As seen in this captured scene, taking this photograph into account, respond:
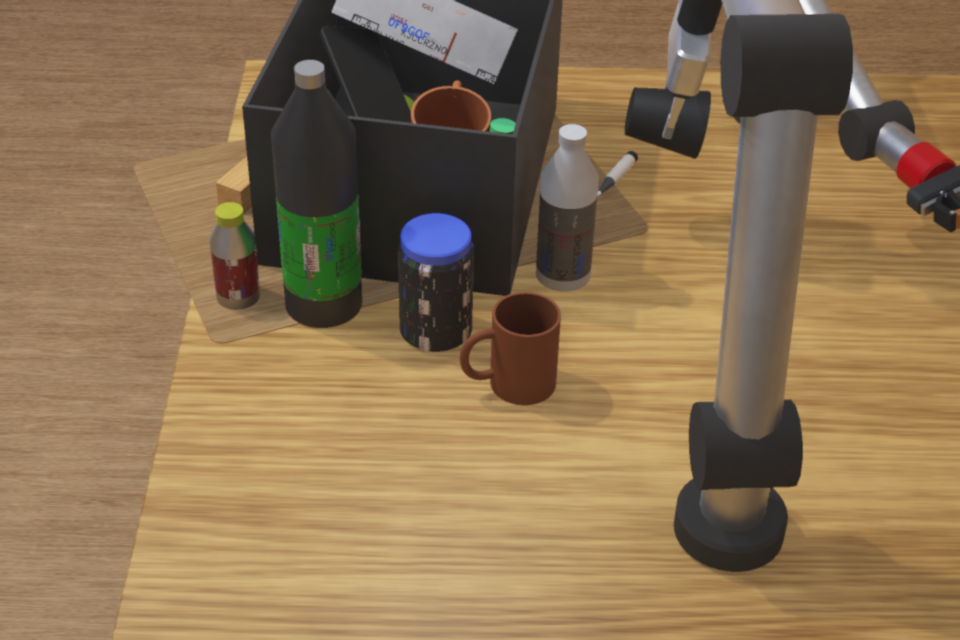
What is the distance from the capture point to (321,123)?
1.576 meters

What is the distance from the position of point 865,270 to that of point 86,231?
1.621 meters

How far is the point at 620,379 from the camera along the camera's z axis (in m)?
1.682

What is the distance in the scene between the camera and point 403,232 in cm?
164.6

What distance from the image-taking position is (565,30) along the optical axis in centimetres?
351.1

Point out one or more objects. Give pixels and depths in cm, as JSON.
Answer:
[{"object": "cup", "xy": [655, 116], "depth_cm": 176.4}, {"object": "box", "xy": [437, 31], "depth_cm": 182.4}]

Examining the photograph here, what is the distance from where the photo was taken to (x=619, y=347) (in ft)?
5.646

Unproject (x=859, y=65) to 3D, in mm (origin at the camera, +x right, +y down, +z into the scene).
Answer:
(447, -300, 1825)

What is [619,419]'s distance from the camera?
163.5cm

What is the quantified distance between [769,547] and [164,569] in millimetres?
574

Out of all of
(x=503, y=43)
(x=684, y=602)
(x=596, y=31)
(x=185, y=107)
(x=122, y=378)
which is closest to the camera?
(x=684, y=602)

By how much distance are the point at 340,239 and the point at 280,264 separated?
0.170 metres

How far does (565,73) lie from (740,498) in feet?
2.889

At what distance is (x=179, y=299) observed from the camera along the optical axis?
109.24 inches

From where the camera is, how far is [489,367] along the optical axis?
5.552 feet

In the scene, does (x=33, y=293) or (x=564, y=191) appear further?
(x=33, y=293)

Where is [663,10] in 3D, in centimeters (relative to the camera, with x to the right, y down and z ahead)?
(42.5, -71.7, 358.7)

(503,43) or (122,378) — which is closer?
(503,43)
